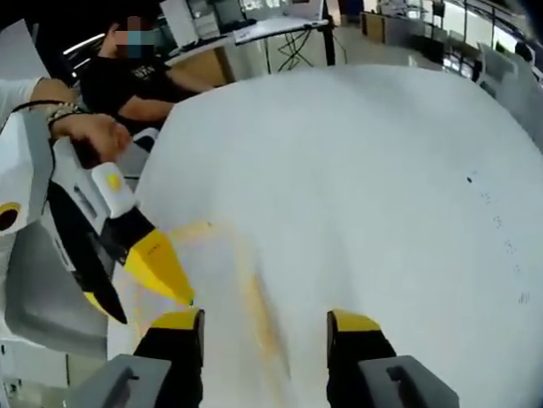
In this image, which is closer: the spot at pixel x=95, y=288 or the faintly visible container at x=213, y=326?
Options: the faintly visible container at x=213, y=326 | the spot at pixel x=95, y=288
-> the spot at pixel x=95, y=288
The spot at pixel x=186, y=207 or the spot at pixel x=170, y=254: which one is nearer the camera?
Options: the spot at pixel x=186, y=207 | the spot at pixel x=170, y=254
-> the spot at pixel x=170, y=254
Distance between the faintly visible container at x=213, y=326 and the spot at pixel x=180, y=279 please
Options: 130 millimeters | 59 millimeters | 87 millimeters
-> 130 millimeters
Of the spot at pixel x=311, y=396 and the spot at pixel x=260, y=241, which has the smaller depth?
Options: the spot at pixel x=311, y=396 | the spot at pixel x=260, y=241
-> the spot at pixel x=311, y=396
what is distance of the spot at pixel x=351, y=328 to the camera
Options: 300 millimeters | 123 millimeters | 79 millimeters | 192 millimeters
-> 79 millimeters
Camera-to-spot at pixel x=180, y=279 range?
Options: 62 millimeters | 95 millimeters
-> 95 millimeters
